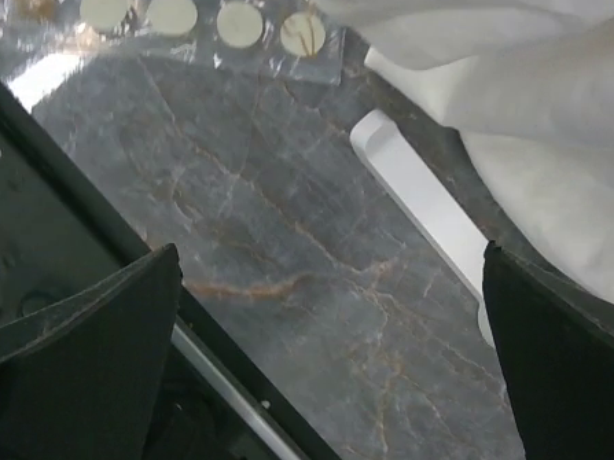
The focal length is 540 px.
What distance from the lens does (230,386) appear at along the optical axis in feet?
1.240

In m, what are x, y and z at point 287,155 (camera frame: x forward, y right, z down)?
(0.365, -0.013, -0.051)

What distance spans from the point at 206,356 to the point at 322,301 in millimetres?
87

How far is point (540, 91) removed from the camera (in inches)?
7.41

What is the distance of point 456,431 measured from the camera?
40.4cm

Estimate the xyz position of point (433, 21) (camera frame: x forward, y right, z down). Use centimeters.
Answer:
(17.1, 4.2, -6.9)

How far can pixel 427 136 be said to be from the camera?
37.5 cm

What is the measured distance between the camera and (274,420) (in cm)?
38.9

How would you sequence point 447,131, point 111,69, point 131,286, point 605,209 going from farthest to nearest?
point 447,131 > point 111,69 > point 605,209 > point 131,286

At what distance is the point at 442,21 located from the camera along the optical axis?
6.64 inches

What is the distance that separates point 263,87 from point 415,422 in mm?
264

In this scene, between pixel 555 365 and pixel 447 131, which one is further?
pixel 447 131

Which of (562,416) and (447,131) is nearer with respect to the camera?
(562,416)

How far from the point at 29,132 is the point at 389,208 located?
24.1cm

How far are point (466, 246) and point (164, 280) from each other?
27.2 cm

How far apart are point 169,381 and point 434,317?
0.613ft

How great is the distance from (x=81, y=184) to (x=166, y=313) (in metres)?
0.239

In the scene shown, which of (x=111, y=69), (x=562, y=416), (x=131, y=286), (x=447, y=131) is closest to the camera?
(x=562, y=416)

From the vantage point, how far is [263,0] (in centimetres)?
35.0

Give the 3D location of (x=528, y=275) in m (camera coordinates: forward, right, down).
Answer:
(0.119, 0.050, 0.010)

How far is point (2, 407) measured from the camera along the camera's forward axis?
0.248 feet

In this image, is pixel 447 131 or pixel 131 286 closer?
pixel 131 286

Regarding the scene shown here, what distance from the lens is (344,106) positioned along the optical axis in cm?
36.5
